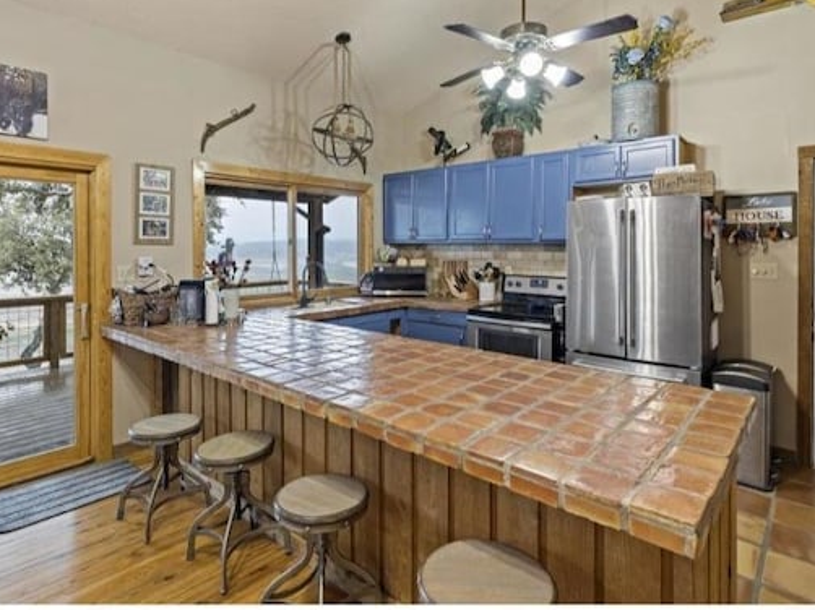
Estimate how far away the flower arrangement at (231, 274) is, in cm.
381.2
